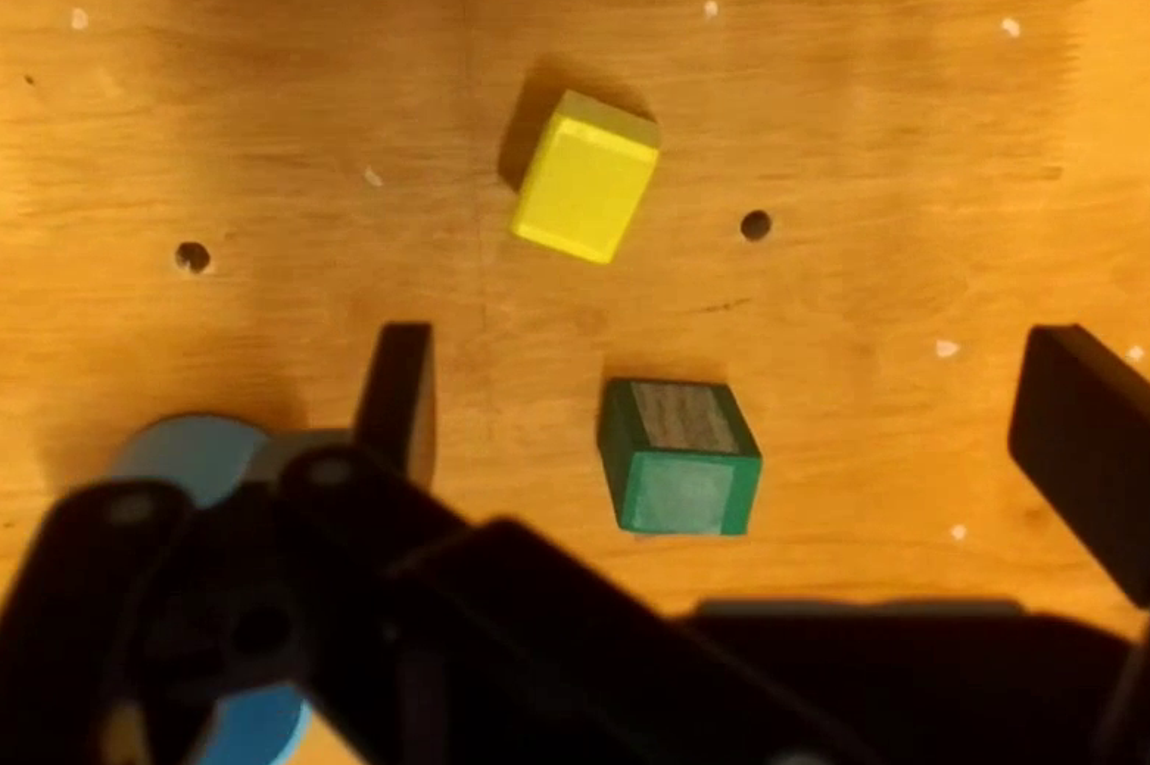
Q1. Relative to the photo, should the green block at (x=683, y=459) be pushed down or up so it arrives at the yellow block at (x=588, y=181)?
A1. up

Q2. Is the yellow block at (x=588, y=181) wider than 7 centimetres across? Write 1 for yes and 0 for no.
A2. 0

